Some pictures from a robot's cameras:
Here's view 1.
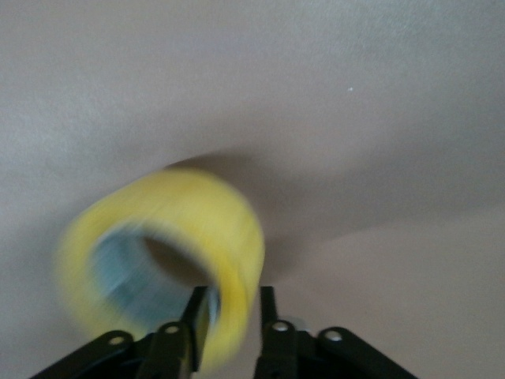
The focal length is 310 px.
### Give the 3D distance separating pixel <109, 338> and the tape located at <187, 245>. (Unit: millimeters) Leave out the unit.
42

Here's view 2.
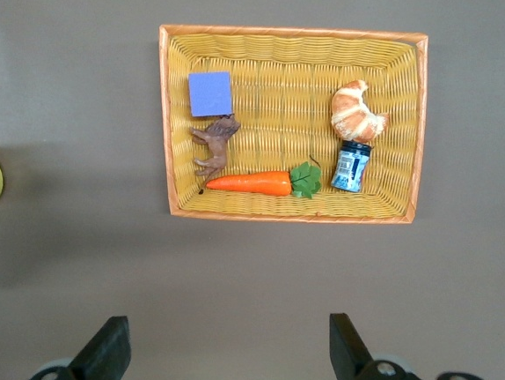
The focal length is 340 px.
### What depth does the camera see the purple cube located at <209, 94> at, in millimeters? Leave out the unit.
501

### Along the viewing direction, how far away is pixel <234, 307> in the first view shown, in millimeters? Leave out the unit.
134

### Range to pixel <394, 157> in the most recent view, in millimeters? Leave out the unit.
567

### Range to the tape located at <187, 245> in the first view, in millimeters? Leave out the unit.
128

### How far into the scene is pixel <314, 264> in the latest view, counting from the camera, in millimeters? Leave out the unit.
615

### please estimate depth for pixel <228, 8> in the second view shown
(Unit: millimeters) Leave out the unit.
549

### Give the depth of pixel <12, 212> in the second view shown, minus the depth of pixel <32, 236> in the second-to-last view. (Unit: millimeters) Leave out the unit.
362

